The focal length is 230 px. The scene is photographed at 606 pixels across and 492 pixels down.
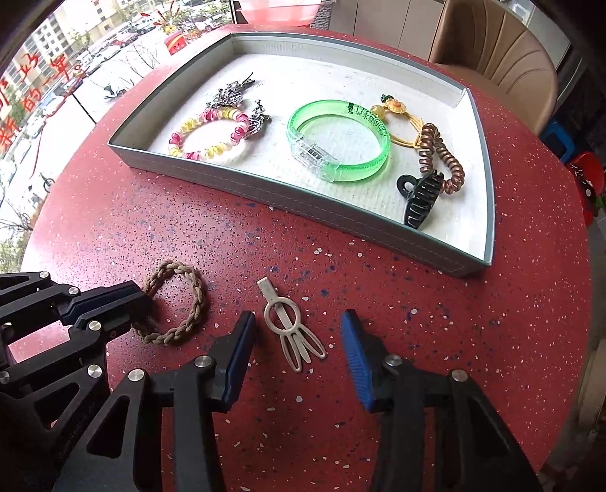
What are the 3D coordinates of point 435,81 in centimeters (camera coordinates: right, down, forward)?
(15.1, -19.2, 16.3)

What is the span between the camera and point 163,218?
0.488 feet

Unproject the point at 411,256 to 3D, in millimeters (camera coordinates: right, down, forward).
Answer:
(71, -1, 132)

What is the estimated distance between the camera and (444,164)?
15.5cm

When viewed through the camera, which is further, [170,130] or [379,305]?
[170,130]

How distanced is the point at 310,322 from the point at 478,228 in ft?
0.416

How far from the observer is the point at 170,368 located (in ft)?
0.397

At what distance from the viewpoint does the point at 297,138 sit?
0.142 meters

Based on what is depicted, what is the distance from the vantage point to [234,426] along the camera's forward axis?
11.1 cm

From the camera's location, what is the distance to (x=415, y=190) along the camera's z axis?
124 mm

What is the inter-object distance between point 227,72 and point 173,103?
2.93 inches

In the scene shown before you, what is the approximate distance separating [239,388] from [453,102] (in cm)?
31.6

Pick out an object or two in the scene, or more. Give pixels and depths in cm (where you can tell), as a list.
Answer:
- pale metal hair clip (290, 326): 12.6 cm
- tray (265, 193): 12.8 cm
- yellow cord charm (398, 109)
- green bangle (341, 140)
- copper coil hair tie (444, 156)
- chair (500, 53)

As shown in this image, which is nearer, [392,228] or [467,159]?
[392,228]

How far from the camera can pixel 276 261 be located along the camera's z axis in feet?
0.455

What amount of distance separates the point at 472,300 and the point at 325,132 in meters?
0.166

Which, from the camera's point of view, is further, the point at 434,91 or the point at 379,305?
the point at 434,91

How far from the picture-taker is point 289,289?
0.440 feet
